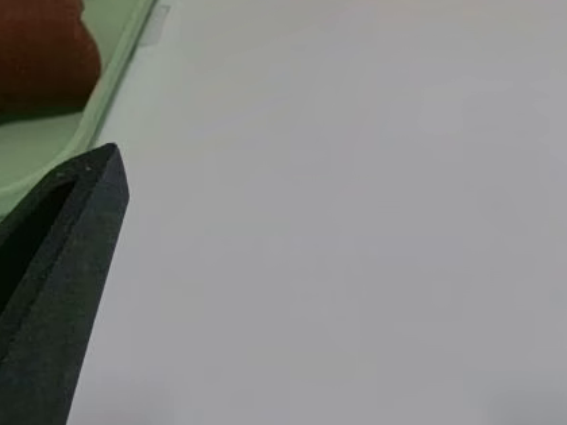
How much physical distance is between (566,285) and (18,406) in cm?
18.5

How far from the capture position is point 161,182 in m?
0.287

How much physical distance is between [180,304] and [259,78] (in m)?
0.110

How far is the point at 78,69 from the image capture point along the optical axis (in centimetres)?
30.6

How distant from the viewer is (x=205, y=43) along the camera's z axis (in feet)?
1.137

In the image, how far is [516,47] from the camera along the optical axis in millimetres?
330

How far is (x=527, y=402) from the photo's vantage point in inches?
8.41

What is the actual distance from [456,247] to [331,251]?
37mm

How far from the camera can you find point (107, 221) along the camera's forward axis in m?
0.115

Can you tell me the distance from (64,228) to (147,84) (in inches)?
9.28

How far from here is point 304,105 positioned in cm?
31.3

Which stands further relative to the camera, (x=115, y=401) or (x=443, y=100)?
(x=443, y=100)

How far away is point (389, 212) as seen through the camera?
0.882ft

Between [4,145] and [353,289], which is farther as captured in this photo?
[4,145]

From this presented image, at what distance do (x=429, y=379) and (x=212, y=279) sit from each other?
7.0 centimetres

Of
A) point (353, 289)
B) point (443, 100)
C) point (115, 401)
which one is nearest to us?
point (115, 401)

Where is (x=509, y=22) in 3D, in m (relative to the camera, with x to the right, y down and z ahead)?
(0.091, -0.077, 0.344)

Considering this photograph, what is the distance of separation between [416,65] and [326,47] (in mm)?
37

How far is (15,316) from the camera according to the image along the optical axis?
8.8 cm

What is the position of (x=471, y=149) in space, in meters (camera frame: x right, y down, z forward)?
(0.063, -0.021, 0.288)

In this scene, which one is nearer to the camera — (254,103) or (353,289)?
(353,289)

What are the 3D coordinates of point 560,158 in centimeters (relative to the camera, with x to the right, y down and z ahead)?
(9.2, -1.8, 28.1)

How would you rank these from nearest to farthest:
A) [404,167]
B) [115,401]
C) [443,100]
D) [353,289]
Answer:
[115,401] → [353,289] → [404,167] → [443,100]
